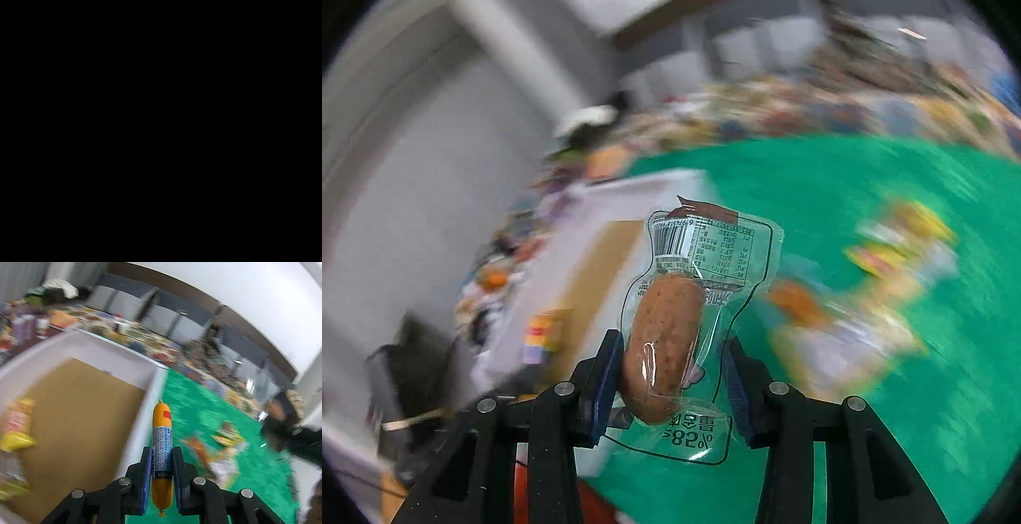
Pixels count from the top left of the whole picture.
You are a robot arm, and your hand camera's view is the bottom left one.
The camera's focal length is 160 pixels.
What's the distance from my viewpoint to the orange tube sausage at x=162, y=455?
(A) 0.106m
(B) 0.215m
(A)

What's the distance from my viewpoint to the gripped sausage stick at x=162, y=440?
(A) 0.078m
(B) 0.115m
(B)

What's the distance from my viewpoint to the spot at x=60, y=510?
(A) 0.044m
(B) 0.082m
(A)

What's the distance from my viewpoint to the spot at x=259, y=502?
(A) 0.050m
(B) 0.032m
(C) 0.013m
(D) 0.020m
(A)

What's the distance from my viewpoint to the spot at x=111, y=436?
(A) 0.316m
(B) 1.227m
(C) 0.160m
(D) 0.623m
(A)

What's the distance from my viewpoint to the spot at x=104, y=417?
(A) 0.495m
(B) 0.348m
(B)

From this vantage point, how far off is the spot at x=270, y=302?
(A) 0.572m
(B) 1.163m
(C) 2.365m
(B)

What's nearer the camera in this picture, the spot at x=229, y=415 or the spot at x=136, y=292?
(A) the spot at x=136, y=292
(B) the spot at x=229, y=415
(B)

